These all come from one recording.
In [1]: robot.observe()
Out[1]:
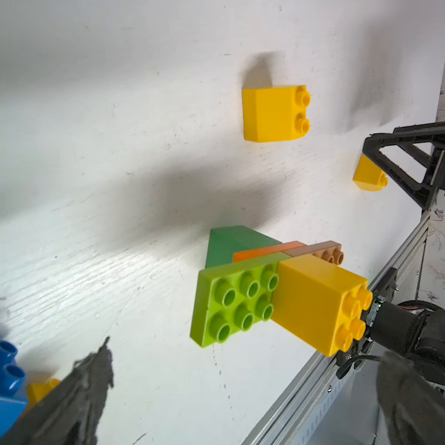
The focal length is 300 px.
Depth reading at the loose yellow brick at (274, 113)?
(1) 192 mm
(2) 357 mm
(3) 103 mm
(1) 192 mm
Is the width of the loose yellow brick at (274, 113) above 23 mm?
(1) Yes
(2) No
(1) Yes
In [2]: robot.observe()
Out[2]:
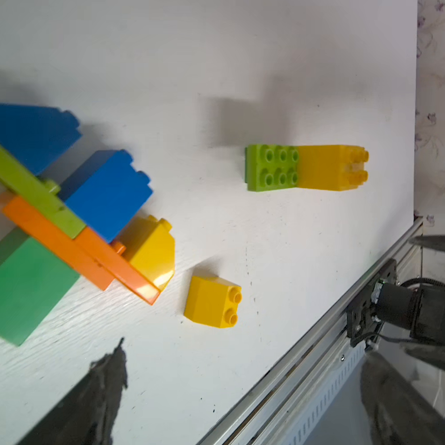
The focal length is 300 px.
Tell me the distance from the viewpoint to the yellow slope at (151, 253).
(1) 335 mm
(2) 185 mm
(2) 185 mm
